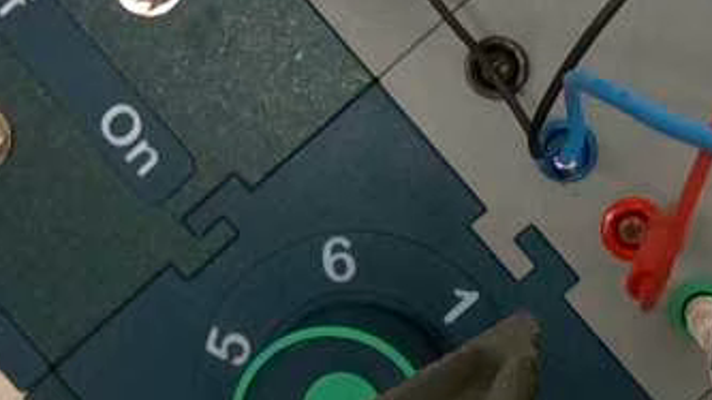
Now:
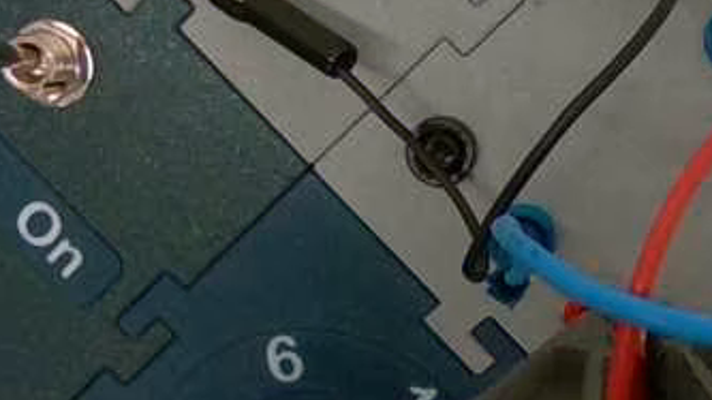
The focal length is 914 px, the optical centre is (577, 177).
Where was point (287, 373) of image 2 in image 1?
[340, 273]
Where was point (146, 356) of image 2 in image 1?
[210, 253]
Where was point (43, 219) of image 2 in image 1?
[126, 120]
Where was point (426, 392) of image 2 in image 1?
[469, 295]
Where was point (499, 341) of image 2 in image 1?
[539, 247]
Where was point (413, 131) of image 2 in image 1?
[477, 43]
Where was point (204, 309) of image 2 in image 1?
[268, 209]
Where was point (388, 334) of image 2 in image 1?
[437, 239]
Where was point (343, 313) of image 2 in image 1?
[397, 217]
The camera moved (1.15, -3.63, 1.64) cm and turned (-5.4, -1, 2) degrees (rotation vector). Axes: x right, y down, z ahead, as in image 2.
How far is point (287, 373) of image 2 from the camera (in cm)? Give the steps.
In image 1: (340, 273)
Lens distortion: small
Corrected for the turn = (340, 273) rotated by (5.4, 1, -2) degrees = (360, 194)
Disparity in y = 194 − 373 = -179 px
Pixels from centre = 194 − 177 = 17 px
Depth = (focal length × move down − pixels from centre × move ahead) / disparity = (914 × (-3.63) − 17 × 1.64) / (-179) = (-3317.82 − 27.88) / (-179) = -3345.7 / (-179) = 18.7 cm
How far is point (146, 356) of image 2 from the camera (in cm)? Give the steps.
In image 1: (210, 253)
Lens distortion: small
Corrected for the turn = (210, 253) rotated by (5.4, 1, -2) degrees = (231, 179)
Disparity in y = 179 − 356 = -177 px
Pixels from centre = 179 − 177 = 2 px
Depth = (focal length × move down − pixels from centre × move ahead) / disparity = (914 × (-3.63) − 2 × 1.64) / (-177) = (-3317.82 − 3.28) / (-177) = -3321.1 / (-177) = 18.8 cm
